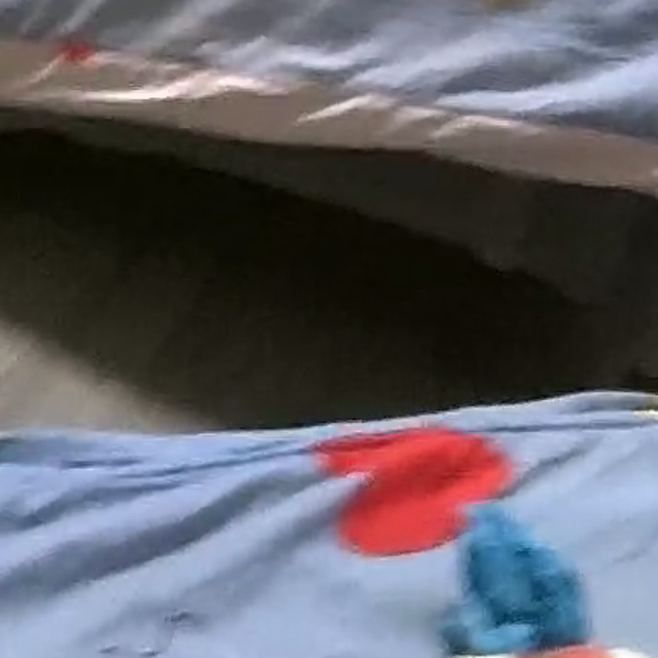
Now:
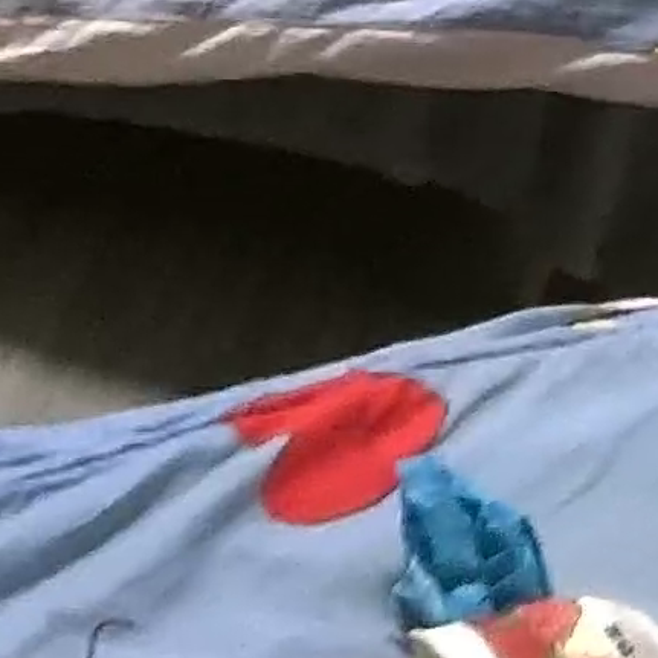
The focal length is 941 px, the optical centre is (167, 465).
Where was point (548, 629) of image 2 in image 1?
out of view
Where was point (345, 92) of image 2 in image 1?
[452, 172]
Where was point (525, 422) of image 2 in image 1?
[583, 490]
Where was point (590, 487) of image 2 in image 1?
[636, 555]
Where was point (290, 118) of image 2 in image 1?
[397, 191]
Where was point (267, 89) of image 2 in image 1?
[379, 161]
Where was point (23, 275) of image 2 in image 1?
[123, 308]
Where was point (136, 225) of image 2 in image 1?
[236, 275]
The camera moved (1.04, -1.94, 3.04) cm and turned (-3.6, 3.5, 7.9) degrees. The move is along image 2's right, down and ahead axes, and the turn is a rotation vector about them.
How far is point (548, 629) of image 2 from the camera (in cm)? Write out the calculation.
In image 1: out of view, so can't triangulate
Estimated depth ≈ 28.1 cm
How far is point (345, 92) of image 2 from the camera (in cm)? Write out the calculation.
In image 1: (452, 172)
Lens distortion: too large to triangulate
Estimated depth ≈ 59.1 cm
